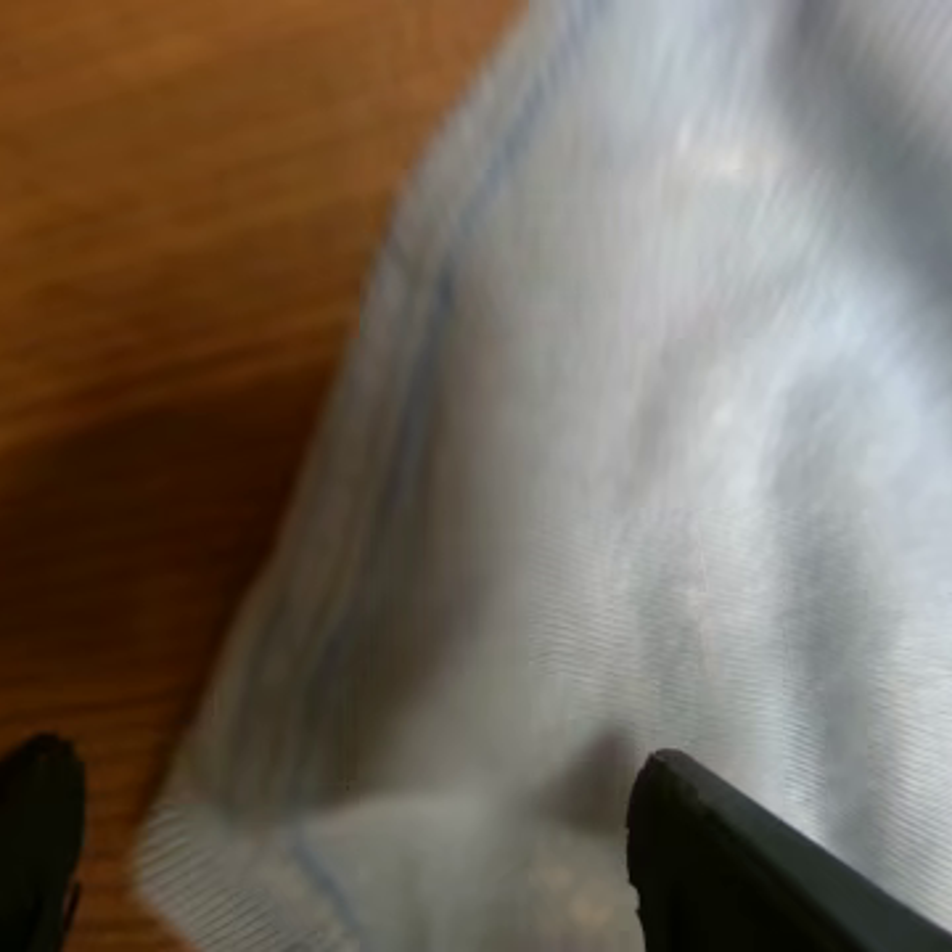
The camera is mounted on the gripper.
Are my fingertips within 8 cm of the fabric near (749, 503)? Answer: yes
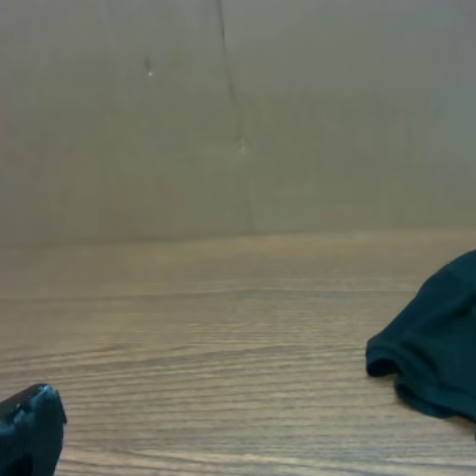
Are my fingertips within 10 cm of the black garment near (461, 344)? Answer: no
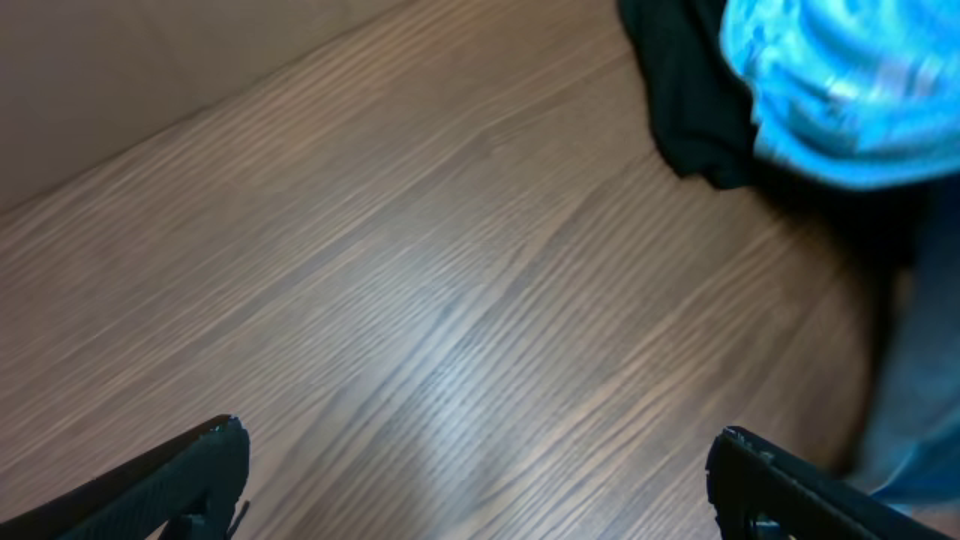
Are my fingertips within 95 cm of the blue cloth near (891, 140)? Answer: yes
